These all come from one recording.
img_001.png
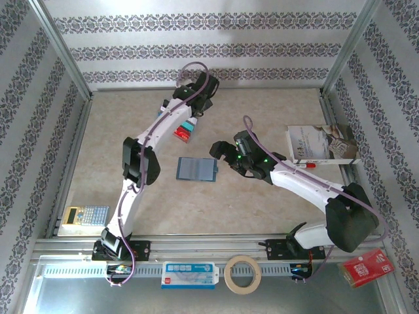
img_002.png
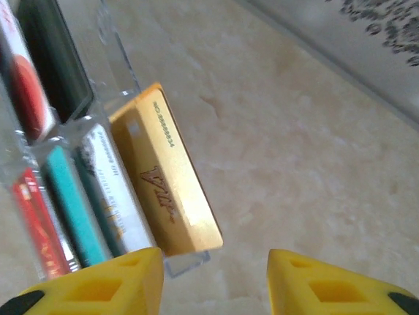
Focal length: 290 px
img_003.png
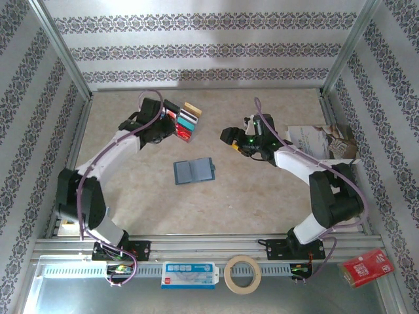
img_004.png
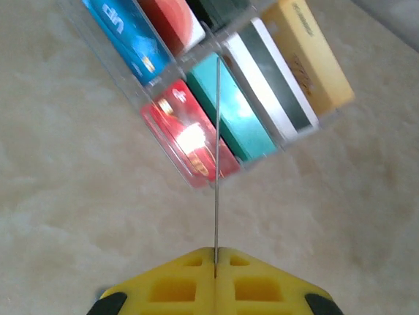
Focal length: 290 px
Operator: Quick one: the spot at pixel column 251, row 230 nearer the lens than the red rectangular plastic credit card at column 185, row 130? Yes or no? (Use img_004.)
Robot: no
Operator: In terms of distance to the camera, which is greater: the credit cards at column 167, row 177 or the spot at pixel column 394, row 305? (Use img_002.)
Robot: credit cards at column 167, row 177
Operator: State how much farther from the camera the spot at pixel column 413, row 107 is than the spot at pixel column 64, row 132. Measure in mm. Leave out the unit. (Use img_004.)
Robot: 221
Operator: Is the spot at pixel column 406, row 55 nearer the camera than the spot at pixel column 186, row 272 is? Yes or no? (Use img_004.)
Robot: no
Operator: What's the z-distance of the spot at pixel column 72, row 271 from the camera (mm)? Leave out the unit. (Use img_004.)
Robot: 218
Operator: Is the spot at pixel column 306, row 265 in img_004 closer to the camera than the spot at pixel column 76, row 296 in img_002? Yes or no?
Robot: no
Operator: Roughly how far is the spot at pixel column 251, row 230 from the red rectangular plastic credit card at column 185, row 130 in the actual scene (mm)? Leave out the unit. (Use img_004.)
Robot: 128
